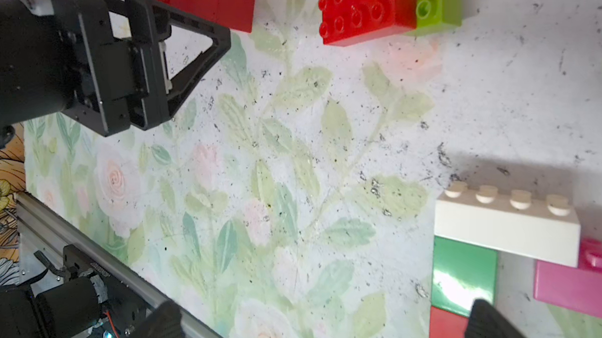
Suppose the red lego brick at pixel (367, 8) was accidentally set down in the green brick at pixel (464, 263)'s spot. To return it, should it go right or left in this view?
left
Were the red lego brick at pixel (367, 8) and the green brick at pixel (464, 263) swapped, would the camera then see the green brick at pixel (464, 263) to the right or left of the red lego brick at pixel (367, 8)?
left
